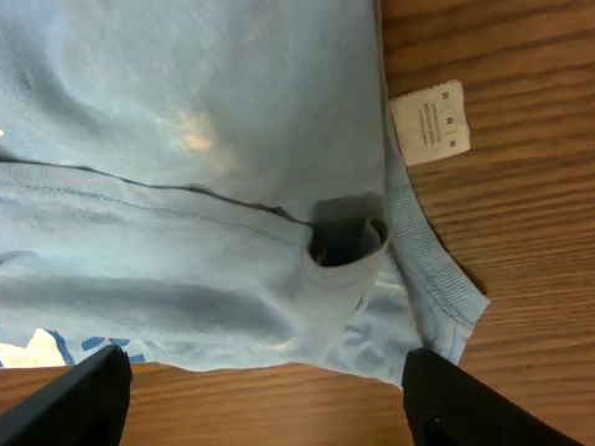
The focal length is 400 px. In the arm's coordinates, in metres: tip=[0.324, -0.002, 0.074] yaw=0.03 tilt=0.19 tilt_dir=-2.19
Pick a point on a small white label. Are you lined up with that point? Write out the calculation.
Small white label: at (430, 122)
Where the gripper would land: (286, 218)
Offset right in the image ≈ 0.048 m
Offset up in the image ≈ 0.035 m
Image right, in the arm's axes = (cos(yaw), sin(yaw)) = (cos(0.03), sin(0.03)) = (1.000, 0.030)
Image up, in the arm's axes = (-sin(yaw), cos(yaw)) = (-0.030, 1.000)
Move = offset right × image right + offset up × image up = 0.048 × (1.000, 0.030) + 0.035 × (-0.030, 1.000) = (0.047, 0.036) m
New position = tip + move = (0.324, -0.002) + (0.047, 0.036) = (0.371, 0.034) m
Distance to move = √(0.047² + 0.036²) = 0.059 m
Lined up (within 0.02 m)? 0.059 ≥ 0.02, so no
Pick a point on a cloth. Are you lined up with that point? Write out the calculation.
Cloth: at (165, 211)
Where the gripper would land: (286, 218)
Offset right in the image ≈ -0.047 m
Offset up in the image ≈ -0.002 m
Image right, in the arm's axes = (cos(yaw), sin(yaw)) = (cos(0.03), sin(0.03)) = (1.000, 0.030)
Image up, in the arm's axes = (-sin(yaw), cos(yaw)) = (-0.030, 1.000)
Move = offset right × image right + offset up × image up = -0.047 × (1.000, 0.030) + (-0.002) × (-0.030, 1.000) = (-0.047, -0.003) m
New position = tip + move = (0.324, -0.002) + (-0.047, -0.003) = (0.277, -0.005) m
Distance to move = √((-0.047)² + (-0.003)²) = 0.047 m
Lined up (within 0.02 m)? 0.047 ≥ 0.02, so no
